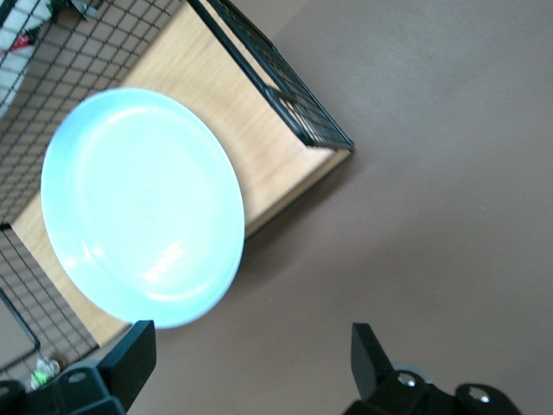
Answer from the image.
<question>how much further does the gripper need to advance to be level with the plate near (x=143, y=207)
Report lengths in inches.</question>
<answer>~5.8 inches.</answer>
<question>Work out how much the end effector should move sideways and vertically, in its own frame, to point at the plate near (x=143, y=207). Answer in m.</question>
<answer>Left: 0.111 metres, up: 0.044 metres.</answer>
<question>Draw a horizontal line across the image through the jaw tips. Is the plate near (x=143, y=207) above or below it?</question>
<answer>Above.</answer>
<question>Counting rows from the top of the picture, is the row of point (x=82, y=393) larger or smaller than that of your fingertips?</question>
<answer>Larger.</answer>
